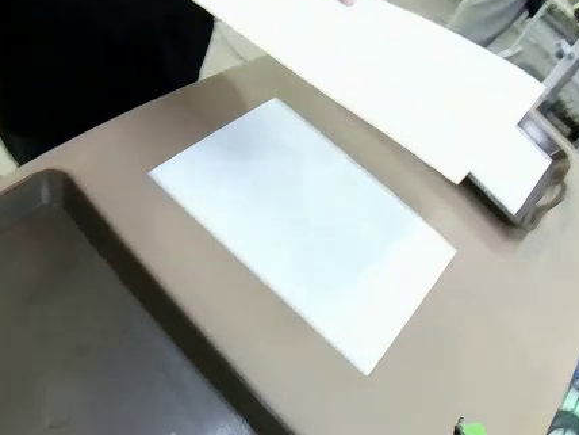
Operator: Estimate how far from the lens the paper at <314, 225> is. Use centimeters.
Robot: It's about 52.4 centimeters away.
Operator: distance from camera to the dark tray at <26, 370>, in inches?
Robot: Its depth is about 14.0 inches.
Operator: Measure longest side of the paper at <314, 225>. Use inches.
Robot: 11.8 inches.
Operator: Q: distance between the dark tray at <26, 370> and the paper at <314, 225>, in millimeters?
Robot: About 323 millimeters, straight-line.
